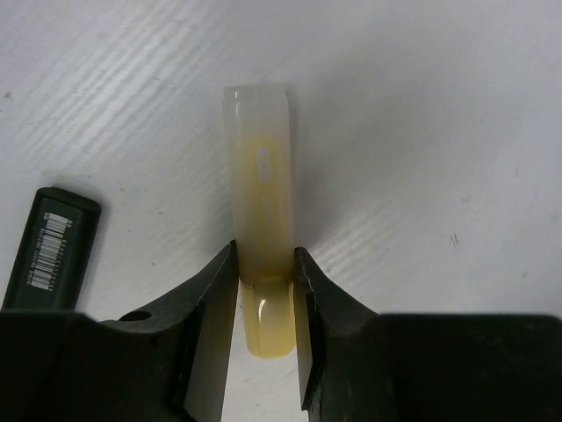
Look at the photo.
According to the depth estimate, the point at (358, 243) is 0.155m from the camera.
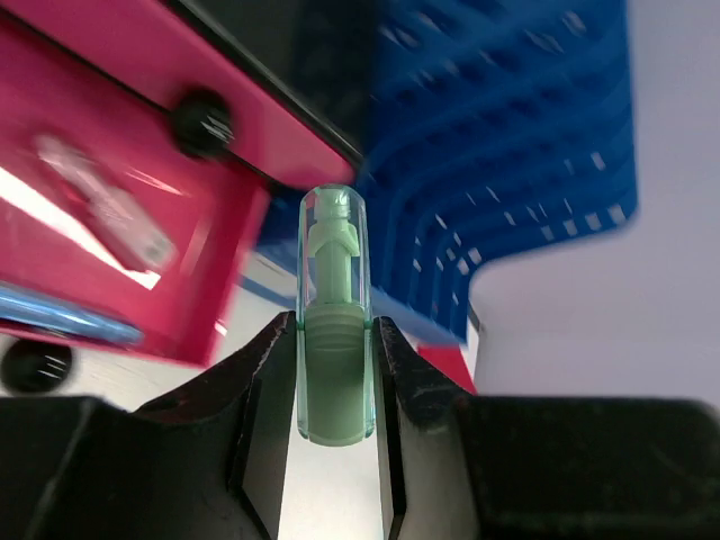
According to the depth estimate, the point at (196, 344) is 0.258m from the camera.
